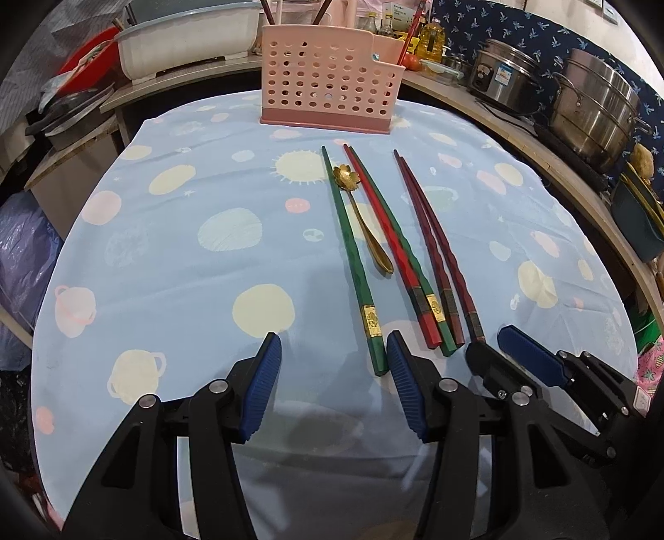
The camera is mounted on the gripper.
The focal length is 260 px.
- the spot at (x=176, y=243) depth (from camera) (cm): 16.1
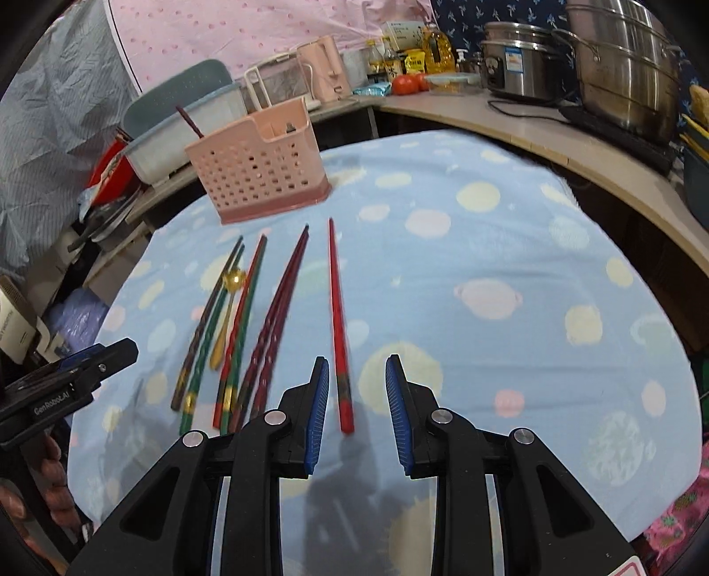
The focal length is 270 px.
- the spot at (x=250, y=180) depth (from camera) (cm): 33.2
